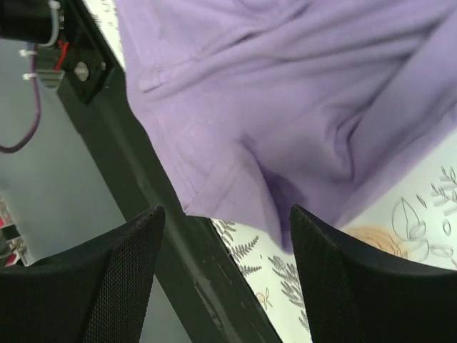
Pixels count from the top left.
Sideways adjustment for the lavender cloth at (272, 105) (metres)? 0.031 right
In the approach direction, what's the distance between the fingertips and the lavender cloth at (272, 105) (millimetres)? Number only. 82
